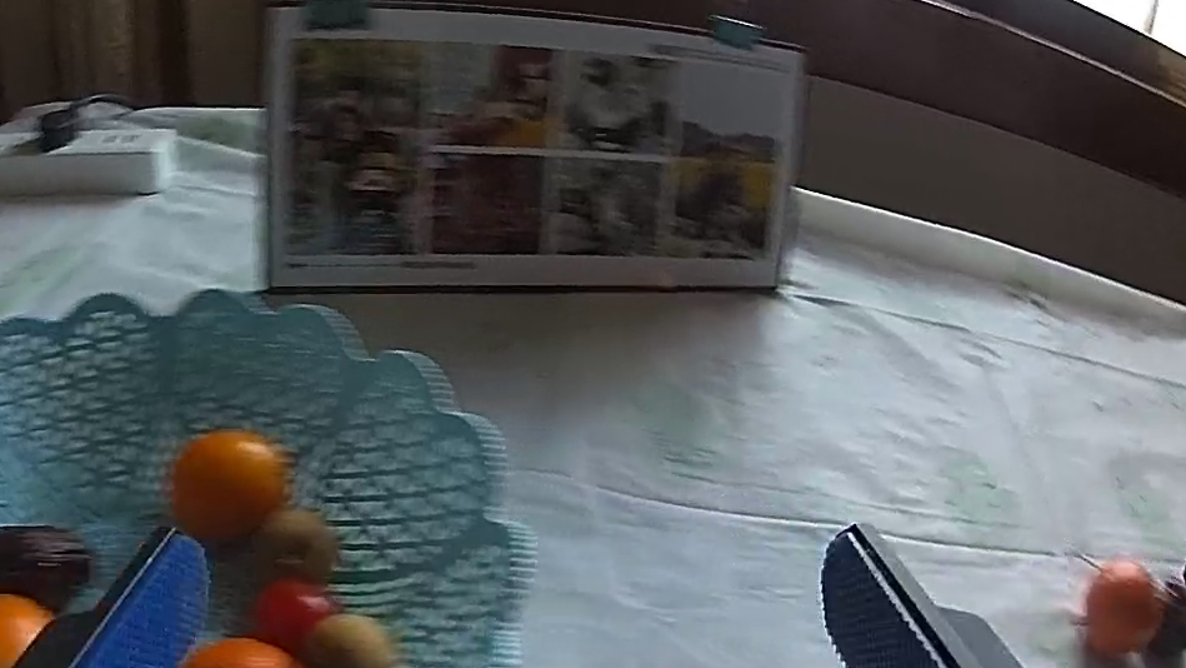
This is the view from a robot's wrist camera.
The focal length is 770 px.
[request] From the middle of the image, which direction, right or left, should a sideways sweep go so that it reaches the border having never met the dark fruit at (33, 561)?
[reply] right
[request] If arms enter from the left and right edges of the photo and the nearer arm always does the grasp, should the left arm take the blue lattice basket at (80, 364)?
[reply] yes
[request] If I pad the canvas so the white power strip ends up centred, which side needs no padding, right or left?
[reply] right
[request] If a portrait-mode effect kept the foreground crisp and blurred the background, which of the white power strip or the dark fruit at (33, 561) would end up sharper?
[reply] the dark fruit
